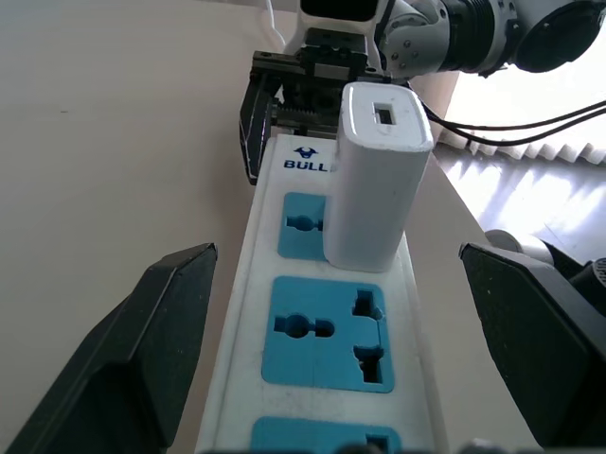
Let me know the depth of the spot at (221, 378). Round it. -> 9 cm
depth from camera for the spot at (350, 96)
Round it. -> 11 cm
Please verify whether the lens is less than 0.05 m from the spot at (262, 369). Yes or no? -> No
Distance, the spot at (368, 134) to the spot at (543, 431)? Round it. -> 7 cm
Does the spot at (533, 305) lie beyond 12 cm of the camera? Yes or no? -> No
